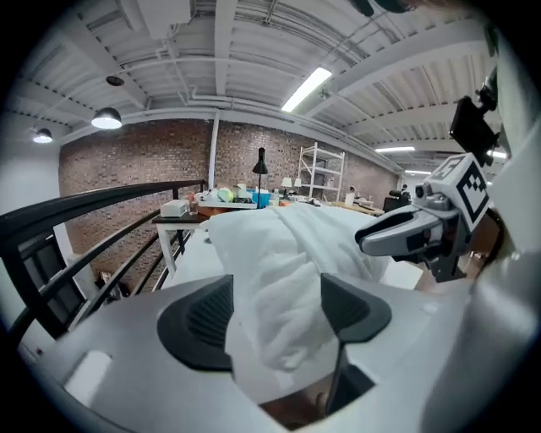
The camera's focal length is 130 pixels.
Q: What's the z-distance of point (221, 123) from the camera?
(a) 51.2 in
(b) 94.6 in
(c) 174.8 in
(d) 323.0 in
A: b
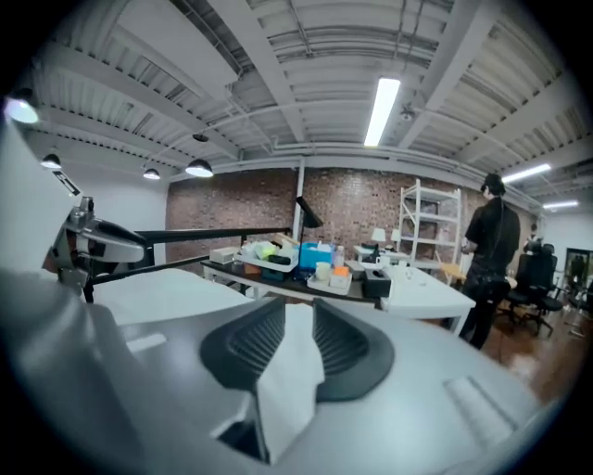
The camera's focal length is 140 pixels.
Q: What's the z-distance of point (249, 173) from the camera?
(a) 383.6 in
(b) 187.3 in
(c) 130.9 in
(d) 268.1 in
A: c
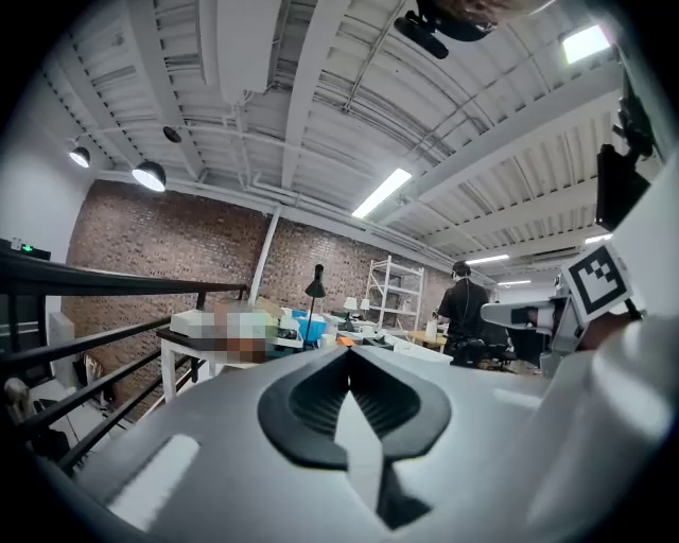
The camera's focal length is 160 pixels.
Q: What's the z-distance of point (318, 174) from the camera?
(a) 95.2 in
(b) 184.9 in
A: a
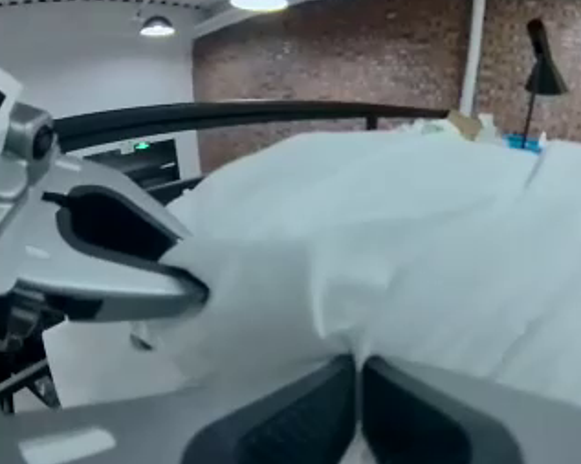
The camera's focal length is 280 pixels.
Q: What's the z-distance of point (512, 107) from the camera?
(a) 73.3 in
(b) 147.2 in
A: a
